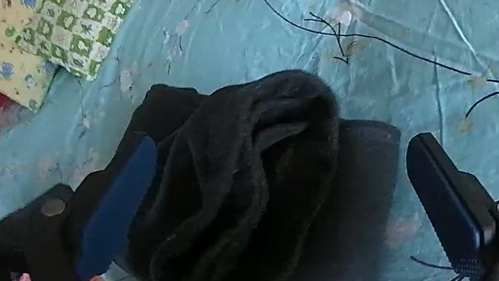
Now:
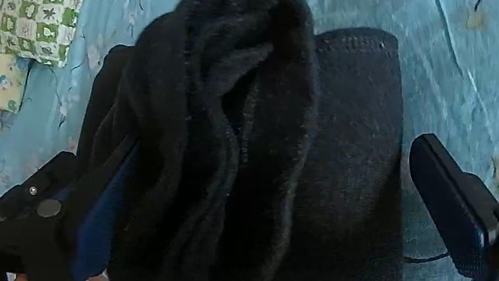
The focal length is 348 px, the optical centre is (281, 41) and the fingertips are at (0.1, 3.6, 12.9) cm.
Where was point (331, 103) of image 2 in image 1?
[343, 171]
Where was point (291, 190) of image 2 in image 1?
[304, 230]
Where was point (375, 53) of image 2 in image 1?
[381, 142]
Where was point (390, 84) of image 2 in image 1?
[388, 167]
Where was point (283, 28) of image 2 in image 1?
[318, 116]
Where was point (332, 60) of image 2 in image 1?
[348, 143]
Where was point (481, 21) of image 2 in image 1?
[469, 126]
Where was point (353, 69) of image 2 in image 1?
[363, 152]
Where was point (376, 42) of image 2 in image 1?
[384, 133]
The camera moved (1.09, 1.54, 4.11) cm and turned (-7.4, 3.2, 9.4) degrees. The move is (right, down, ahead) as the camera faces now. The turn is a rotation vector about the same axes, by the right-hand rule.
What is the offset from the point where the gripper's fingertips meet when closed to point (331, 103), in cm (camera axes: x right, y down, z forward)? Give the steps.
Match in image 1: (343, 171)
Lens distortion: too large to triangulate
Depth by eye ≈ 11.5 cm
Right of the camera = (x − centre x) × depth ÷ focal length = (331 − 281) × 11.5 ÷ 348 = 1.7 cm
Down from the camera = (y − centre y) × depth ÷ focal length = (103 − 41) × 11.5 ÷ 348 = 2.0 cm
From the fingertips = (right, down, depth) − fingertips = (1.7, 2.0, 11.5) − (0.1, 3.6, 12.9) = (1.6, -1.6, -1.4) cm
Would closing now pinch that exact spot? no
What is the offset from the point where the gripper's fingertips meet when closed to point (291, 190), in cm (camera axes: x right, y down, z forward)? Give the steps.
Match in image 1: (304, 230)
Lens distortion: too large to triangulate
Depth by eye ≈ 10.2 cm
Right of the camera ≈ 0.3 cm
Down from the camera ≈ 4.7 cm
From the fingertips = (right, down, depth) − fingertips = (0.3, 4.7, 10.2) − (0.1, 3.6, 12.9) = (0.2, 1.1, -2.7) cm
Would closing now pinch that exact spot? maybe
